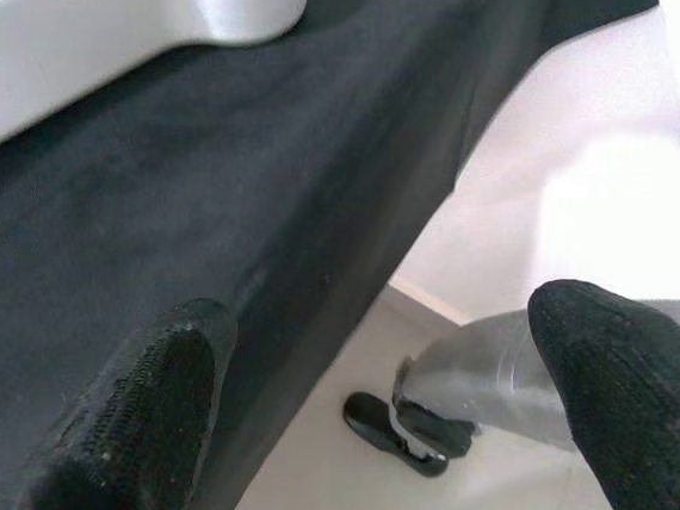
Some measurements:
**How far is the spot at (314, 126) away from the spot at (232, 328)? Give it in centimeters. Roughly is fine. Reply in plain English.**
Roughly 10cm.

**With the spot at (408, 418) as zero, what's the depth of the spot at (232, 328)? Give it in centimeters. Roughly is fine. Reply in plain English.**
Roughly -54cm.

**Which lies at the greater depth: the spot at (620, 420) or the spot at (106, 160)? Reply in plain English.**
It's the spot at (106, 160).

